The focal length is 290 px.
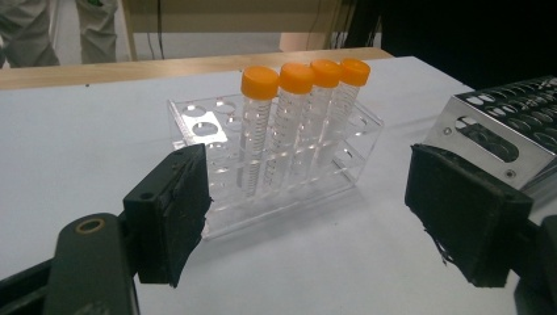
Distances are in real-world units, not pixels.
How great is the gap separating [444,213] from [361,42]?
5.335 feet

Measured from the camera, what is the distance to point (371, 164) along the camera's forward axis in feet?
1.012

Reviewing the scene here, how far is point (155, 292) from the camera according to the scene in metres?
0.179

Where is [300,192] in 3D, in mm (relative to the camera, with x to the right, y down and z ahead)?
(20, 31, 259)

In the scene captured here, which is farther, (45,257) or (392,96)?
(392,96)

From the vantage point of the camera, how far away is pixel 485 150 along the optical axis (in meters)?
0.284

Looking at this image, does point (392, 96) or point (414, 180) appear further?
point (392, 96)

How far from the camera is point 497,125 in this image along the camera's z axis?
268 mm

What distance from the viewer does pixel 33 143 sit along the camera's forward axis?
257mm

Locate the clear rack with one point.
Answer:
(276, 171)

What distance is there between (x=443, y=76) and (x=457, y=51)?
0.721 m

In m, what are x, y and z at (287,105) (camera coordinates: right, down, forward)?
(0.005, -0.032, 0.178)

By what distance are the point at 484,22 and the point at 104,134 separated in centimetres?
122.8

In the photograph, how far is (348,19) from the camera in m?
1.774

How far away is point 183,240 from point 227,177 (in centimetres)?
13.0

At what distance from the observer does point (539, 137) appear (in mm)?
261

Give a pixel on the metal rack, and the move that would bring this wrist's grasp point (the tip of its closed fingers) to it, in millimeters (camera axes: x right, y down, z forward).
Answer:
(499, 124), offset (199, -39, 153)

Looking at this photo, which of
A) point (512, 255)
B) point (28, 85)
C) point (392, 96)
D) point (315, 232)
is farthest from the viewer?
point (392, 96)

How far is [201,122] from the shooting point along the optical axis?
20.2 centimetres
